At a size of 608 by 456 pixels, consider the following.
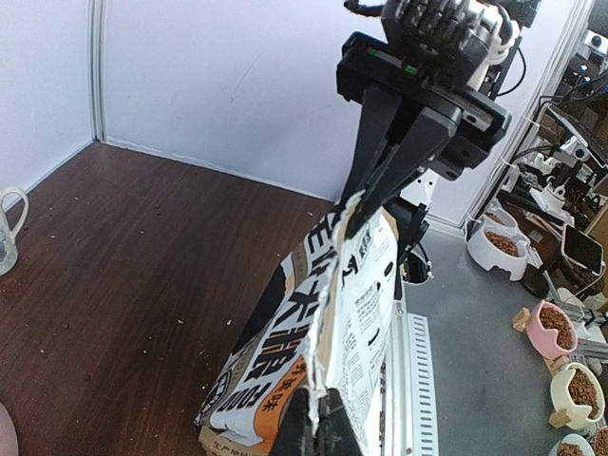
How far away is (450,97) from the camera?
14.8cm

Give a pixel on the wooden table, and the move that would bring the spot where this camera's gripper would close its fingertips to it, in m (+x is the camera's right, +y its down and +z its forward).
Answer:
(143, 247), offset (-0.280, -0.038, 0.388)

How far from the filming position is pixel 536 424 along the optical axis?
38.2 cm

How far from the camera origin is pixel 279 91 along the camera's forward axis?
2.071ft

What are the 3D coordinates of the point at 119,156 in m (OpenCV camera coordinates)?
(-0.462, -0.195, 0.653)

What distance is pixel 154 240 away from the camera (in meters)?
0.497

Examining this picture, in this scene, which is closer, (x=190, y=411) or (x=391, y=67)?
(x=391, y=67)

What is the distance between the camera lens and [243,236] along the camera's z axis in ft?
1.842

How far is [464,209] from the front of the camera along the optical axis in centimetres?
74.0

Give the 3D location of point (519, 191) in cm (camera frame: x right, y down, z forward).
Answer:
(84.3, -19.1, 111.3)

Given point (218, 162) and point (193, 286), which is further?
point (218, 162)

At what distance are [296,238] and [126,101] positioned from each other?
56.6 cm

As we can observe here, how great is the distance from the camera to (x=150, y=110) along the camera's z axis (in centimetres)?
68.1

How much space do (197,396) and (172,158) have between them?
564mm

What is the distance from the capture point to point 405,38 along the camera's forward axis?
0.096 m

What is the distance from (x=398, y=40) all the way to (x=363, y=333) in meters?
0.202

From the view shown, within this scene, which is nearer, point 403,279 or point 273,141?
point 403,279

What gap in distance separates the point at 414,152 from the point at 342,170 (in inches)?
23.30
